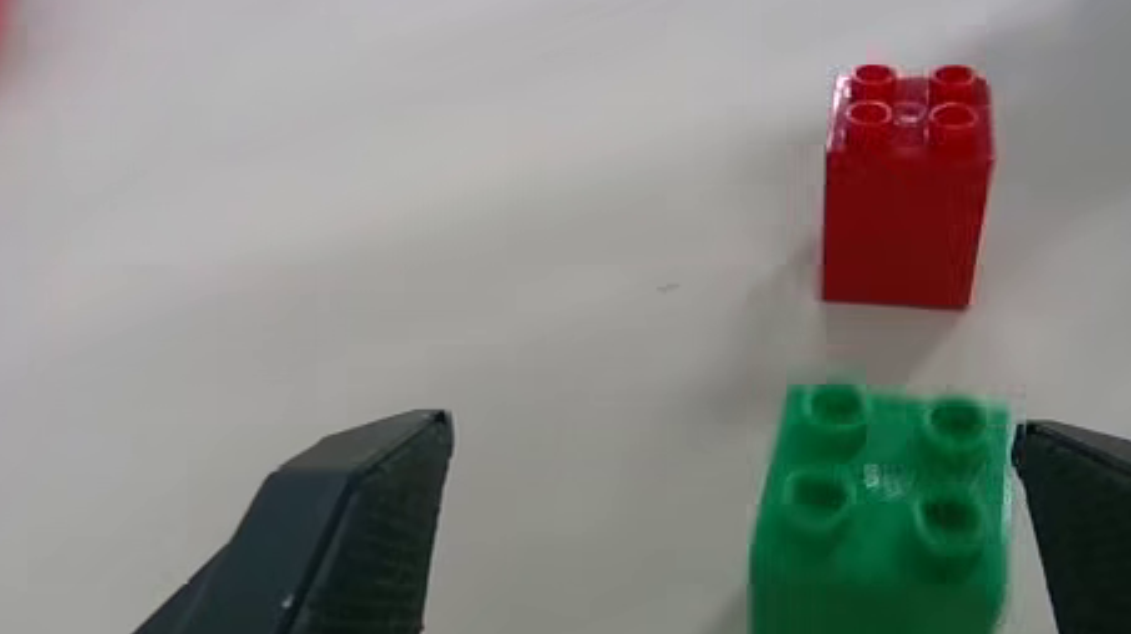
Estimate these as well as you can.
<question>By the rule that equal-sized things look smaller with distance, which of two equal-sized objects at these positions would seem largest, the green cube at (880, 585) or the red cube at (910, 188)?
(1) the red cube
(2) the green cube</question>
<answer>2</answer>
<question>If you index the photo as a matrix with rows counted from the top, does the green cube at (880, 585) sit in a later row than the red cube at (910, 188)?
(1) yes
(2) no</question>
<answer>1</answer>
